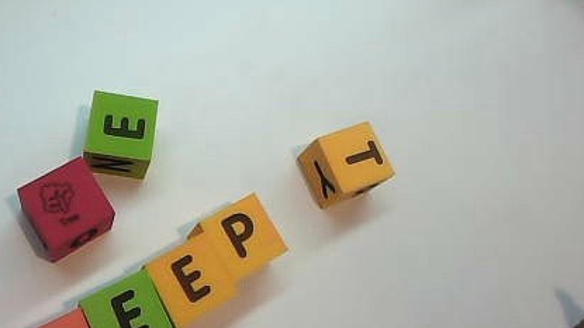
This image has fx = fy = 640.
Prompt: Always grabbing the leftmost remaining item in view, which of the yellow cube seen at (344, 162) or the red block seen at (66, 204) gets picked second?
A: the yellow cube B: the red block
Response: A: the yellow cube

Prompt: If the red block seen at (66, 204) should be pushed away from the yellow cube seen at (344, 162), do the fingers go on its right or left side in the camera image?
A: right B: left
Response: A: right

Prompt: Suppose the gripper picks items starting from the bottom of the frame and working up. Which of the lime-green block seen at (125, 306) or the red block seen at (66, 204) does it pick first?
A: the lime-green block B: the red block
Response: A: the lime-green block

